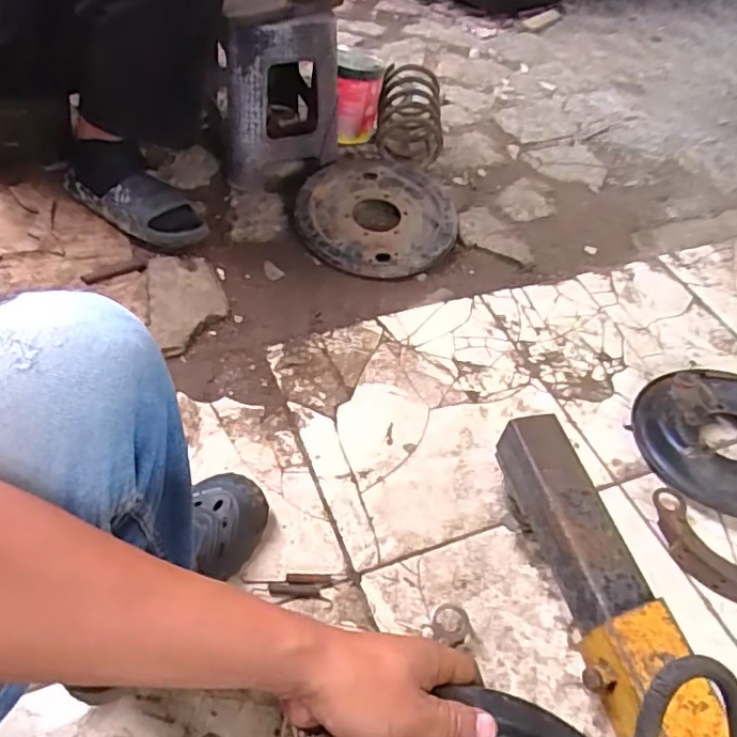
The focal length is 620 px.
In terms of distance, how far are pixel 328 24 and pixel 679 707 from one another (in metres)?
1.048

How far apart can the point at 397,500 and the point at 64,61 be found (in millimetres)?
799

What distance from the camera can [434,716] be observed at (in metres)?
0.342

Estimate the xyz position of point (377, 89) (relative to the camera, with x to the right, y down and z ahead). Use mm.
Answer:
(17, -577, 1287)

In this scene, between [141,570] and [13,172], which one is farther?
[13,172]

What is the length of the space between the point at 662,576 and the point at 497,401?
12.56 inches

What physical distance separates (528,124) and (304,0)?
0.690 meters

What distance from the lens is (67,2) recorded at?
790mm

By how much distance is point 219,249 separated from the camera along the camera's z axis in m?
1.107

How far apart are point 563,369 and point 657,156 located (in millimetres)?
781

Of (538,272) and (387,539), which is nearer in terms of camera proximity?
(387,539)

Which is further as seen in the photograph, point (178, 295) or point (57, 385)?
point (178, 295)

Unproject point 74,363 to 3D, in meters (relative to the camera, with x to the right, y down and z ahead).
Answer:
(-0.157, -0.003, 0.325)

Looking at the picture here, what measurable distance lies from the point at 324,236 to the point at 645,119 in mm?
945

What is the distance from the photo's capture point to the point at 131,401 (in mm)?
351

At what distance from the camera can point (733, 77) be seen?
5.819ft

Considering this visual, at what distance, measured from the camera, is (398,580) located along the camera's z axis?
75.8 cm

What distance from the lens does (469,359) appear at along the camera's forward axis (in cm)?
102.0

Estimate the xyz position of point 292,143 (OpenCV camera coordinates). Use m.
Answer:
(-0.151, -0.441, 1.216)

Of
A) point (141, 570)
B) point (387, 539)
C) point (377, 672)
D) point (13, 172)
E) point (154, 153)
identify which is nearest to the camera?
point (141, 570)

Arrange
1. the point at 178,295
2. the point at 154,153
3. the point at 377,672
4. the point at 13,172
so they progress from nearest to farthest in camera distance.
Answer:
the point at 377,672
the point at 178,295
the point at 13,172
the point at 154,153

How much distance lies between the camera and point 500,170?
1.390 metres

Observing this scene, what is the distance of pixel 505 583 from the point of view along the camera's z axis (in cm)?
77.0
